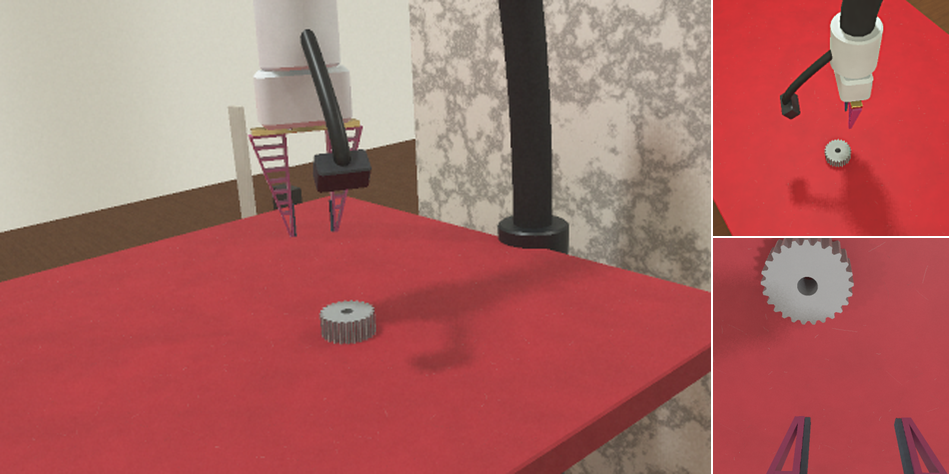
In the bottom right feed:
With respect to the gripper tips, the lateral displacement of the gear is 2.0 centimetres left.
The approach-axis offset between the TCP and the gear is 7.7 centimetres.
